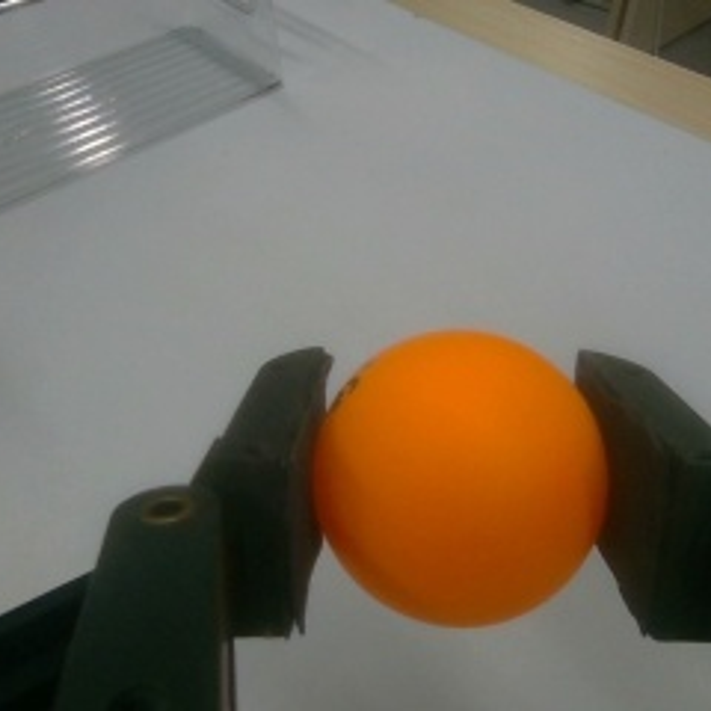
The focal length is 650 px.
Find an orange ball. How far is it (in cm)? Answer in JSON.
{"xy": [457, 457], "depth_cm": 7.3}
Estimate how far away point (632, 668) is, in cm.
15.8
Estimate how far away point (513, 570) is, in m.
0.075
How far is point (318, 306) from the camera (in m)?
0.235
